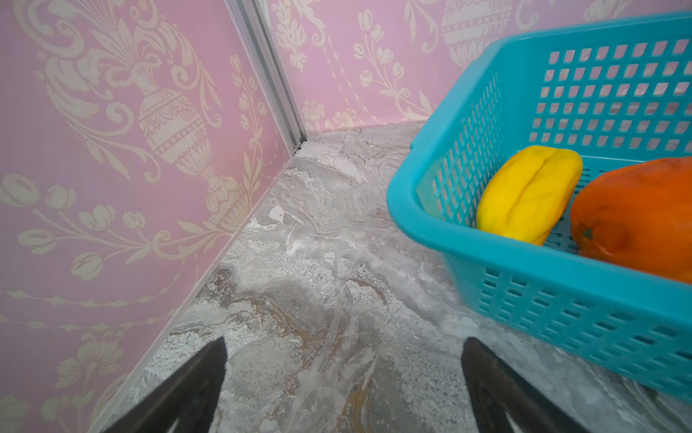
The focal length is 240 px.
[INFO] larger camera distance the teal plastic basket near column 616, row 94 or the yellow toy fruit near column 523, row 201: The teal plastic basket
